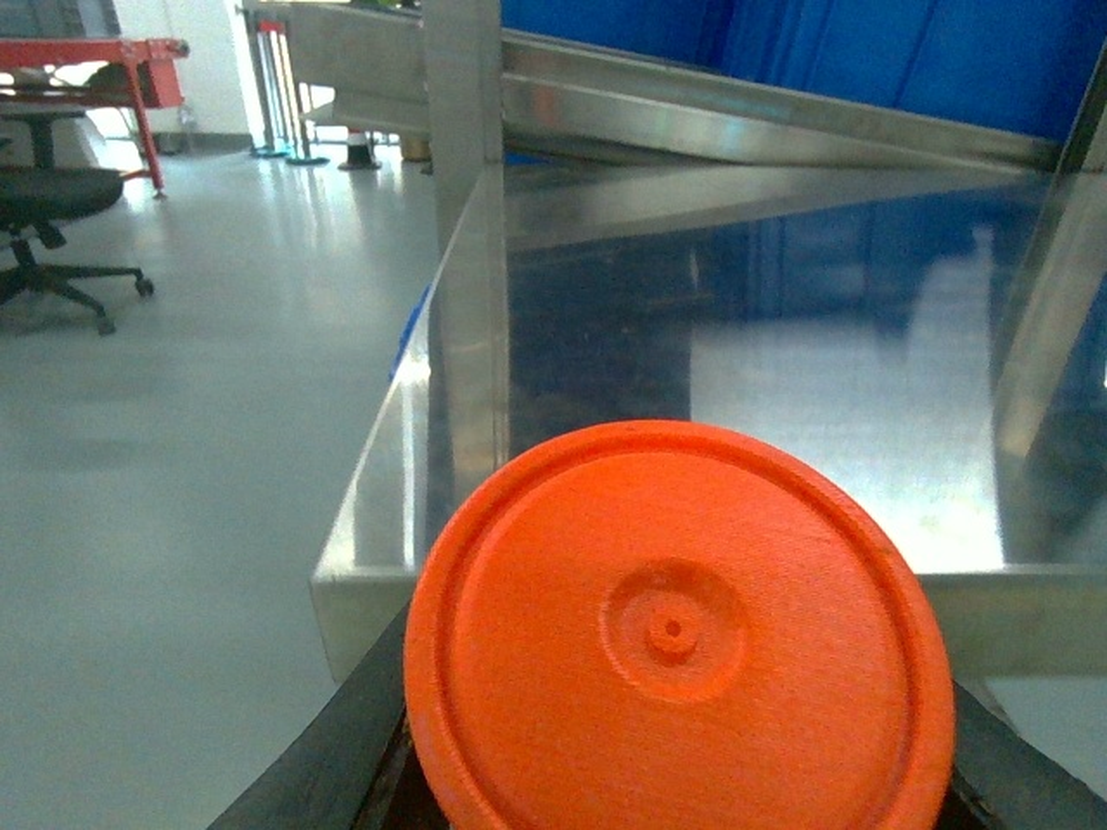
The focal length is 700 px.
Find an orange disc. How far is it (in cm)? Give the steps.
Location: (666, 632)
Edges: (409, 625), (936, 625)
Size in the image = 936 − 409 = 527 px
Actual size ≈ 4.9 cm
Depth = focal length × actual size / size in the image = 700 × 4.9 / 527 = 6.5 cm
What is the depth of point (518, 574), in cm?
6.6
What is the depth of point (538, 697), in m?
0.063
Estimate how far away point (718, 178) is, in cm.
63.1
